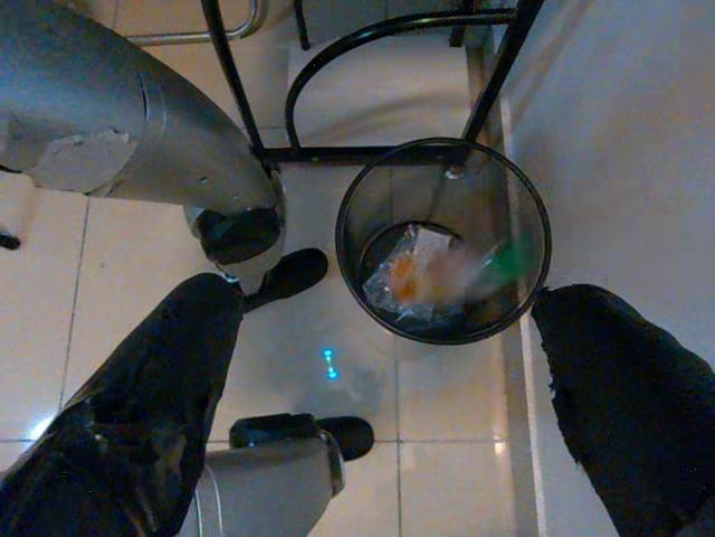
the bin near (442,239) / the spot at pixel (273,426) distance: 408 mm.
the spot at pixel (515,480) / the spot at pixel (352,354) distance: 291 mm.
the spot at pixel (101,111) / the spot at pixel (682,281) distance: 412 mm.
the spot at pixel (132,377) / the spot at pixel (287,395) distance: 656 mm.
